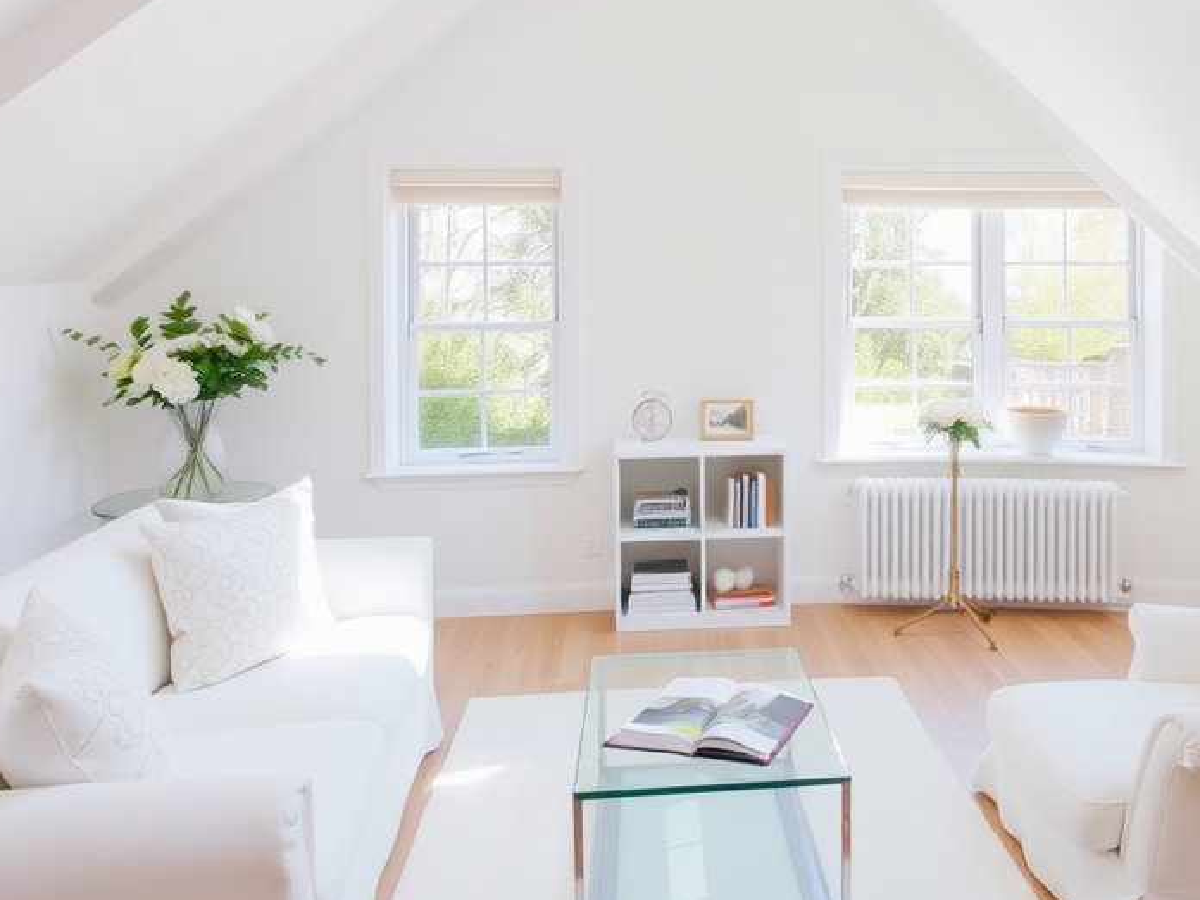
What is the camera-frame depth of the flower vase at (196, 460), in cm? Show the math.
Edges: (198, 399), (196, 498)
True size across the view: about 35.2 cm
Size in the image = sqrt((198 - 196)^2 + (498 - 399)^2) = 99 px
Focal length: about 1270 px
Distance = focal length * true size / size in the image = 1270 * 35.2 / 99 = 451.6 cm
